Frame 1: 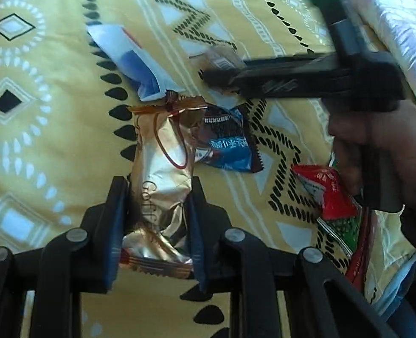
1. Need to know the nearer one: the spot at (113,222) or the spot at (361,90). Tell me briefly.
The spot at (113,222) is nearer the lens.
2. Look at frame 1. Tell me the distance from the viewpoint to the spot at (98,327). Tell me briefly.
I'd say 12.4 cm.
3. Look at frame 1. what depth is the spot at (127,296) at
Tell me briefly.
14.2 cm or so.
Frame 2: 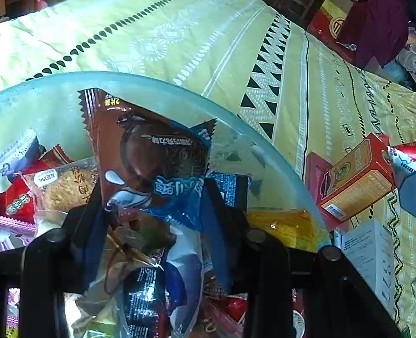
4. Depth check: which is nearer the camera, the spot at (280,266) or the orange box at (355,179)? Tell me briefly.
That's the spot at (280,266).
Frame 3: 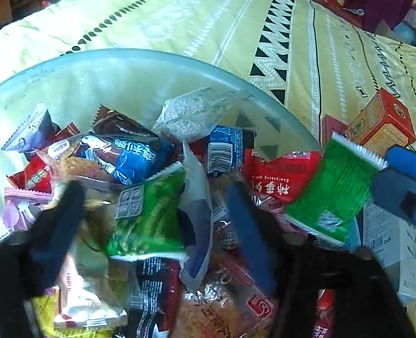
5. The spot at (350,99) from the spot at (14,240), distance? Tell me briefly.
Looks like 70.2 cm.
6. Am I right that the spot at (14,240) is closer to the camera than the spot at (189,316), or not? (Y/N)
Y
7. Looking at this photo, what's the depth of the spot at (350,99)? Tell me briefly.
Maybe 58.4 cm.
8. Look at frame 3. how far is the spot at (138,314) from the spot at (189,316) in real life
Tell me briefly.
Close to 3.0 cm.
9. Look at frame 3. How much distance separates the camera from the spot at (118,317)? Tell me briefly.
I'd say 11.0 cm.
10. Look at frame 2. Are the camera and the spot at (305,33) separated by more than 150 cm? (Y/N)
N
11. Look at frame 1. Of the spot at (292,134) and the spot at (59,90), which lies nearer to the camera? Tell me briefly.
The spot at (59,90) is closest.
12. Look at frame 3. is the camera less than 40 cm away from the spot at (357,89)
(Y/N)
N
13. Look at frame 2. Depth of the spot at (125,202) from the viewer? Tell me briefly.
The spot at (125,202) sits about 9.1 cm away.
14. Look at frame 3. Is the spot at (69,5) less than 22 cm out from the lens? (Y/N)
N
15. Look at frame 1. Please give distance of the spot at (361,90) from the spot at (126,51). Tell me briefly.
That's roughly 19.2 cm.
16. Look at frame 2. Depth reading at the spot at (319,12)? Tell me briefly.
Roughly 142.9 cm.
